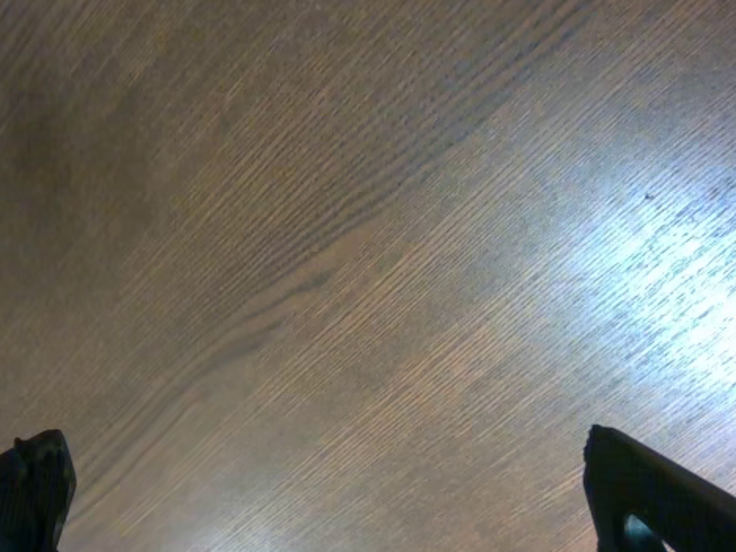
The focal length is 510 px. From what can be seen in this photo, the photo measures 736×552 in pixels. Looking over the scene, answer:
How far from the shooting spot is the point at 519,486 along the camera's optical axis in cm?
30.0

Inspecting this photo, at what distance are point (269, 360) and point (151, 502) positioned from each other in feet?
0.402

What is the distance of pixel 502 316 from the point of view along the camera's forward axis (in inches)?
10.65

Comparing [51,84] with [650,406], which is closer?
[51,84]

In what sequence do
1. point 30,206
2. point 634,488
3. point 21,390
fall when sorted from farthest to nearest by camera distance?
point 21,390
point 30,206
point 634,488

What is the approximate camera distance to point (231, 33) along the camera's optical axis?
228 millimetres

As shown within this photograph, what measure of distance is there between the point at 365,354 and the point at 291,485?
0.309 ft

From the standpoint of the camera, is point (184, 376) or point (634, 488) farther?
point (184, 376)

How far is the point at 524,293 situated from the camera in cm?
26.7

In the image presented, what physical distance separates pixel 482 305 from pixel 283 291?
0.334ft

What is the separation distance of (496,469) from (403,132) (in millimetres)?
193

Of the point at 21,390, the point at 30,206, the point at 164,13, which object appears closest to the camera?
the point at 164,13

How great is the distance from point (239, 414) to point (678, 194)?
0.818 feet

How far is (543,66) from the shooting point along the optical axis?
237mm

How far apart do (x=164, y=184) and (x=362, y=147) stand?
0.328 feet

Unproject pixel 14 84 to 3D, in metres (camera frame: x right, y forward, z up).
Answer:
(-0.171, 0.229, 0.093)

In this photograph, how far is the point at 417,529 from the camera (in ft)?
1.007

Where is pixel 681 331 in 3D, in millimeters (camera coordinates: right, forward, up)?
(159, 276, -28)

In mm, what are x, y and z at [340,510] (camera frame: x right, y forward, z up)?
(-17, 302, -139)

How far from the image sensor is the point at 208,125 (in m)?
0.238

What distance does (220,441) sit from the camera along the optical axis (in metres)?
0.287

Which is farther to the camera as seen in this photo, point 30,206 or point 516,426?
point 516,426

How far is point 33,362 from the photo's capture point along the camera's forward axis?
270mm
